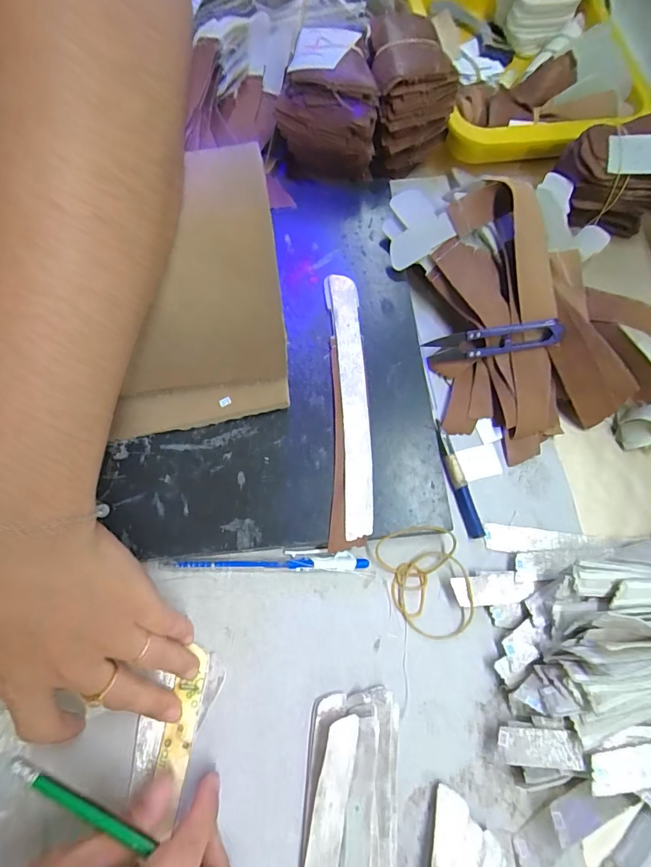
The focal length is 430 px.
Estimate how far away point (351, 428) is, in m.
0.301
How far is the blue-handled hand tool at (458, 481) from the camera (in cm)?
31.0
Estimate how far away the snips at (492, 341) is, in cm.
32.2
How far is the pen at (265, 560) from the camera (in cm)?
28.9
